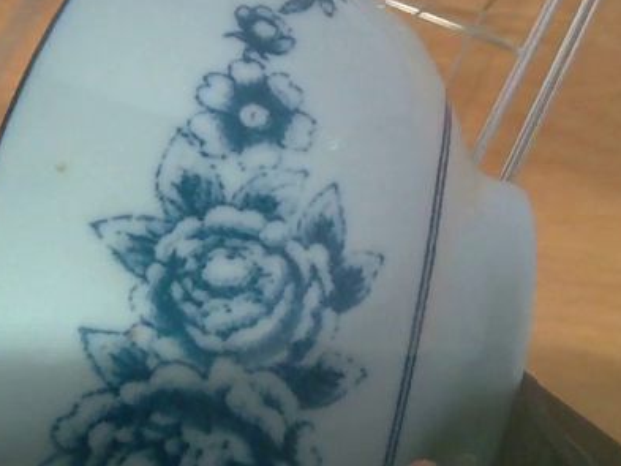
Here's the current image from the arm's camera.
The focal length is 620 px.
> Calculate the distance from point [97, 188] to point [65, 149]. [mm] No need to be exact.
5 mm
> Find the distance between point [447, 368] and point [579, 157].
A) 293 mm
B) 200 mm
C) 136 mm
D) 431 mm
A
> Depth to point [285, 311], please.
A) 117 mm
B) 420 mm
C) 62 mm
D) 222 mm
C
> What is the direct line distance between point [285, 311] and point [468, 319]?
A) 3 mm
B) 14 mm
C) 29 mm
D) 7 mm
C
